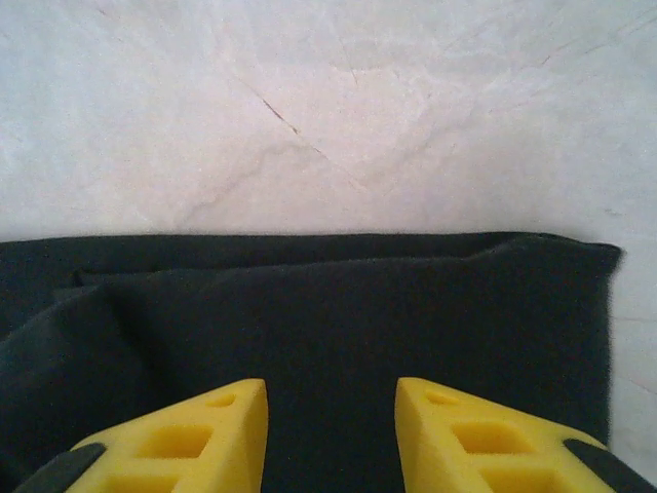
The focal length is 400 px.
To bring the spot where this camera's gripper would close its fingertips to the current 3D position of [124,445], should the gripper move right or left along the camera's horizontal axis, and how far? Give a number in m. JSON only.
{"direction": "left", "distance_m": 0.033}

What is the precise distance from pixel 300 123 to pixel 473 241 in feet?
0.23

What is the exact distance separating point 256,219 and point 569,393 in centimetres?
11.9

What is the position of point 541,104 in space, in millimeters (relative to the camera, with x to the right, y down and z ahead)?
(62, -41, 114)

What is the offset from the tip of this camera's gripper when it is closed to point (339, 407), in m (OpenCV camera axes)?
(0.004, 0.020, 0.046)

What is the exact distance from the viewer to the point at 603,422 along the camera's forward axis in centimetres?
11.9

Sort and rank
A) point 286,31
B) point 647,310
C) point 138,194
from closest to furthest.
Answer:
point 647,310 < point 286,31 < point 138,194

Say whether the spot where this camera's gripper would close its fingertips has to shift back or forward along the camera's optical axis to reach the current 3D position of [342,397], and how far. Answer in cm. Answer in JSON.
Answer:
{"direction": "forward", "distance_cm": 4.6}

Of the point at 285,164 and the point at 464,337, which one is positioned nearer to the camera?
the point at 464,337

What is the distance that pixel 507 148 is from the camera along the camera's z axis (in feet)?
0.39

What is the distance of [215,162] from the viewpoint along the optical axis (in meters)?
0.16

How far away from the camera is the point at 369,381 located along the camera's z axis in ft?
0.45

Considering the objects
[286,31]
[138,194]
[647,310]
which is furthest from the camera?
[138,194]

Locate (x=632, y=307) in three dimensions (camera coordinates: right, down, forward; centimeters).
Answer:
(8.9, 1.7, 11.5)

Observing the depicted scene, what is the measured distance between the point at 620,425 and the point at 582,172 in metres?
0.08

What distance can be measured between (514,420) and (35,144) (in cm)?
23.0

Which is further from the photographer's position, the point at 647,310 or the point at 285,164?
the point at 285,164

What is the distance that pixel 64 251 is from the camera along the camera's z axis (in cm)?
19.4

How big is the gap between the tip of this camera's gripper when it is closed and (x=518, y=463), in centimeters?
4.4

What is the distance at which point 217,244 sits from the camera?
16.3 centimetres

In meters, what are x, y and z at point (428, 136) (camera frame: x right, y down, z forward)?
(0.033, -0.035, 0.127)

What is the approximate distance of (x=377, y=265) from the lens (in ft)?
0.43

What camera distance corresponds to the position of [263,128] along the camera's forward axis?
148mm

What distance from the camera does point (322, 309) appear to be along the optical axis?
13.9cm

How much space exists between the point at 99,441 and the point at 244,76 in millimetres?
125

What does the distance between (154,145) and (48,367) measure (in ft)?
0.30

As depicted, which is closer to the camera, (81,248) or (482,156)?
(482,156)
